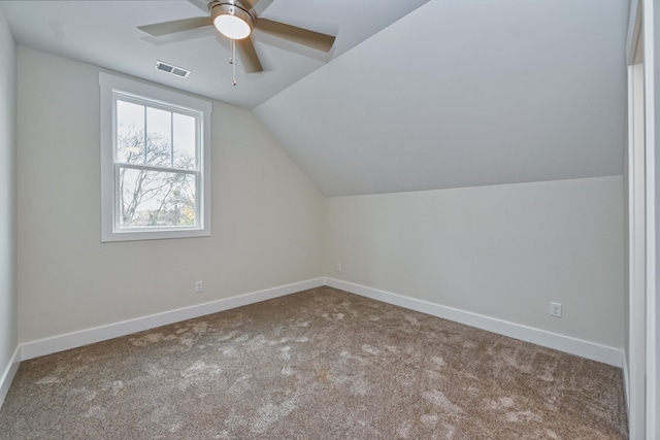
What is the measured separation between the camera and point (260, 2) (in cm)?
162

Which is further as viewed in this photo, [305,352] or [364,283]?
[364,283]

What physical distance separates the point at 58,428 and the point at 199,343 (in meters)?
1.08

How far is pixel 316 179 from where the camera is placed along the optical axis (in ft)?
14.3

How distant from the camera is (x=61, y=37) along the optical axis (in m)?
2.21

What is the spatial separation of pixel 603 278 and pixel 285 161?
3.54 meters

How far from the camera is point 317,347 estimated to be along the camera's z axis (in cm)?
256

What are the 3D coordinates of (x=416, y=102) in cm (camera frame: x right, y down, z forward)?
(73, -100, 252)

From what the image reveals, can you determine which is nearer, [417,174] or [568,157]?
[568,157]

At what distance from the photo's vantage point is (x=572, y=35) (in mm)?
1689

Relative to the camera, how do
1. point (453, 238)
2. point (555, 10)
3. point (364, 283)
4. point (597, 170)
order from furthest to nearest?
point (364, 283) > point (453, 238) > point (597, 170) > point (555, 10)

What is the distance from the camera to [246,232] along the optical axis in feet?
12.3

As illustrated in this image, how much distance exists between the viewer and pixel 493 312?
2877mm

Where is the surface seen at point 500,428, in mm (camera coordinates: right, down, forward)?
(917, 1120, 1591)

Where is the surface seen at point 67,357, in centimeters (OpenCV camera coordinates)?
(-211, 111, 238)

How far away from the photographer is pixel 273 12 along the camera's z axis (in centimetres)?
192

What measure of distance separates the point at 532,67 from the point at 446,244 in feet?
5.96

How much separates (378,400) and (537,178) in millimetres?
2220

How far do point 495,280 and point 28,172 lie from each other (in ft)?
13.6

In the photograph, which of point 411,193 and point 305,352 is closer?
point 305,352

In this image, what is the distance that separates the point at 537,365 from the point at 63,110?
14.2 feet

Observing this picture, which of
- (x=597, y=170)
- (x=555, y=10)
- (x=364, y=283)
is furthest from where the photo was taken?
(x=364, y=283)

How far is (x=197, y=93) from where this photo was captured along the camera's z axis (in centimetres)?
321
